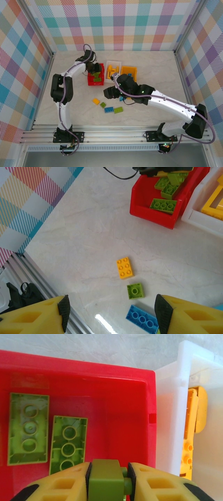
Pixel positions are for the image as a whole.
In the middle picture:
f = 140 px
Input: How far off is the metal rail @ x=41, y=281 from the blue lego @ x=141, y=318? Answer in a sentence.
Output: The distance is about 34.4 centimetres.
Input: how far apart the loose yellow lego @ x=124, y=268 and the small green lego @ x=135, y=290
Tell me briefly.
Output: Roughly 5.9 centimetres.
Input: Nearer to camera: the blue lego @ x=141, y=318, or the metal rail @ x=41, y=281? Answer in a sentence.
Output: The blue lego is in front.
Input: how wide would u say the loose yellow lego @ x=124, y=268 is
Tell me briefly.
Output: 3.3 centimetres wide.
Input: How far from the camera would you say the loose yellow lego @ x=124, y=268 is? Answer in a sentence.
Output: It's 32.9 centimetres away.
